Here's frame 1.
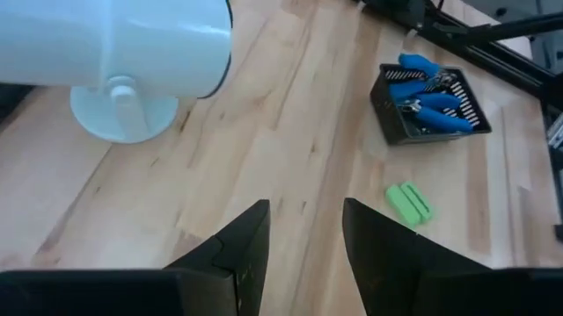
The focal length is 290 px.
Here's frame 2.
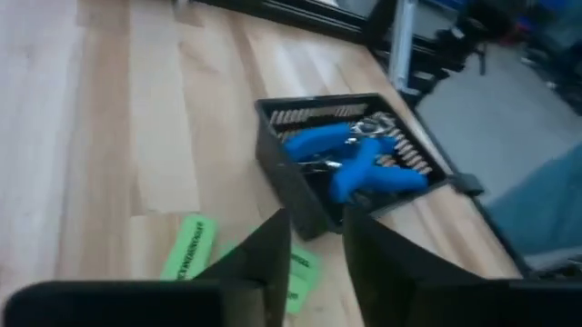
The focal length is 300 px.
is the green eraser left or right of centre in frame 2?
left
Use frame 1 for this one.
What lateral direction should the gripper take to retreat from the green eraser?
left
